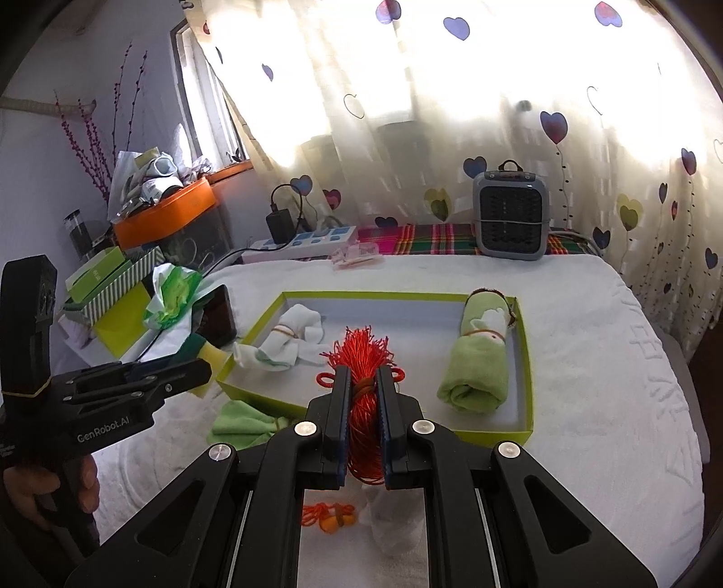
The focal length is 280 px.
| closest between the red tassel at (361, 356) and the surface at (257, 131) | the red tassel at (361, 356) |
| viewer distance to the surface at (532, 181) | 29.9 cm |
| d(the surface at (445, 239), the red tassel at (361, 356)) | 40.9 cm |
